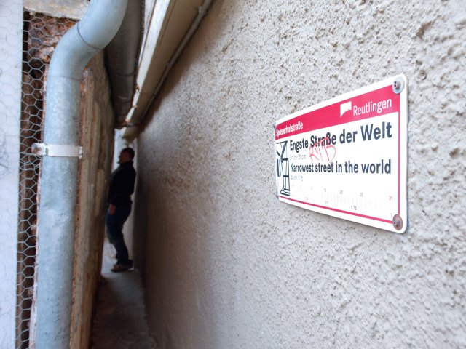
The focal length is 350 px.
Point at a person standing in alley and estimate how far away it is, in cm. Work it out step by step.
Position in the image: (120, 207)
Edges: (117, 271), (126, 147)
Size in the image = √((126 − 117)² + (271 − 147)²) = 124 px
Actual size ≈ 174.1 cm
Distance from the camera = focal length × actual size / size in the image = 350 × 174.1 / 124 = 491.4 cm
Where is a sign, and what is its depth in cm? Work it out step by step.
Position in the image: (349, 156)
Edges: (305, 207), (405, 78)
Size in the image = √((405 − 305)² + (207 − 78)²) = 163 px
Actual size ≈ 37.1 cm
Distance from the camera = focal length × actual size / size in the image = 350 × 37.1 / 163 = 79.7 cm
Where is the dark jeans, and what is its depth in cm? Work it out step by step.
Position in the image: (118, 233)
Edges: (116, 206), (121, 263)
Size in the image = √((121 − 116)² + (263 − 206)²) = 57 px
Actual size ≈ 80.9 cm
Distance from the camera = focal length × actual size / size in the image = 350 × 80.9 / 57 = 496.8 cm
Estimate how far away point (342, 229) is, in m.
0.846
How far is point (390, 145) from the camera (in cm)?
71.2
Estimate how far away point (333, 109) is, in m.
0.841
